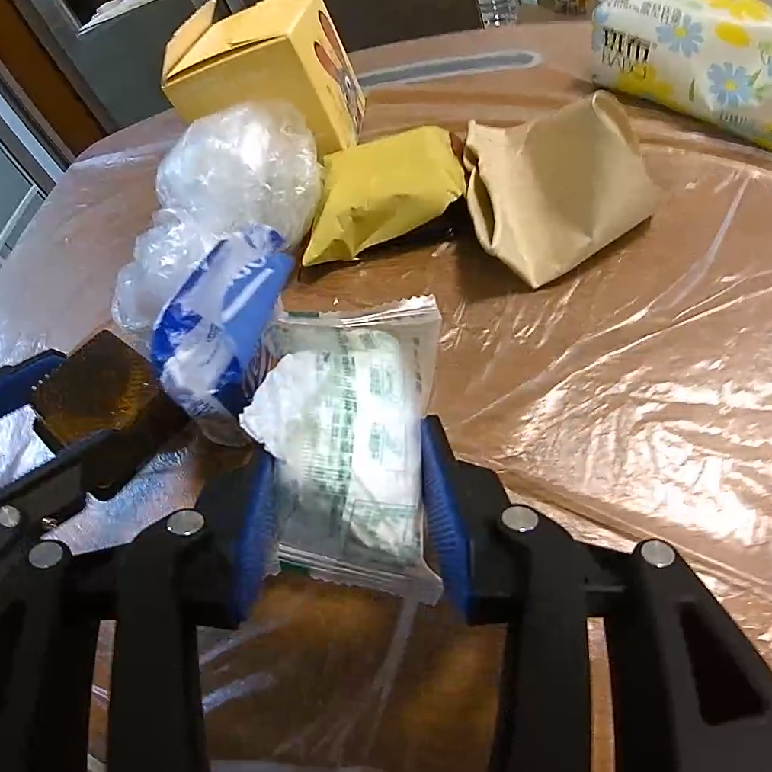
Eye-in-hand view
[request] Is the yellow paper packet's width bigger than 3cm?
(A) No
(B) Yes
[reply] (B) Yes
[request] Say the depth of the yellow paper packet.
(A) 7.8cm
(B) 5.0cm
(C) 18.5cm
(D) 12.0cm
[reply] (C) 18.5cm
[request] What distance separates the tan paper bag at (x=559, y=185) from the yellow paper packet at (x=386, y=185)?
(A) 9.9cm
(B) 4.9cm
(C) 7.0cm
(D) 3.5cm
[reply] (C) 7.0cm
